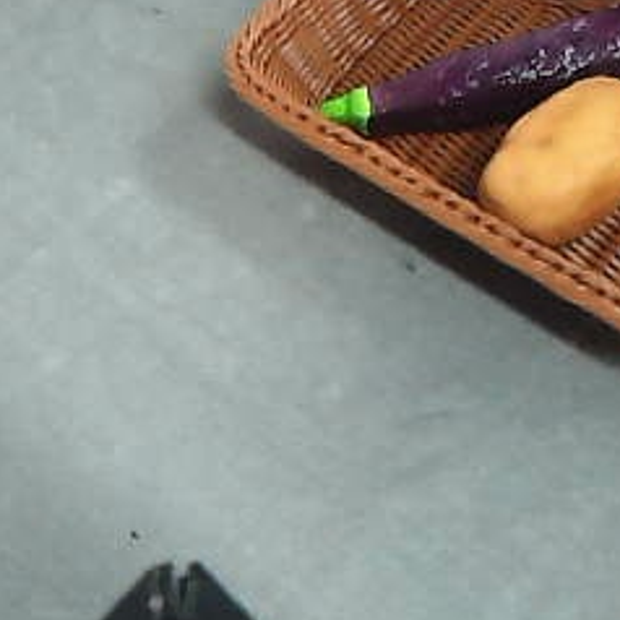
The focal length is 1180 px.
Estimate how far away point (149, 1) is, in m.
0.713
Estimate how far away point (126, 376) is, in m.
0.579
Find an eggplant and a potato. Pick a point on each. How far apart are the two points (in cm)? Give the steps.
Eggplant: pixel (496, 82), depth ≈ 56.6 cm
Potato: pixel (569, 160), depth ≈ 51.8 cm
Offset across the image ≈ 4.9 cm
Depth offset = 56.6 - 51.8 = 4.8 cm
Straight-line distance = √(offset across the image² + depth offset²) = √(4.9² + 4.8²) = 6.9 cm
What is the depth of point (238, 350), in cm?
57.5
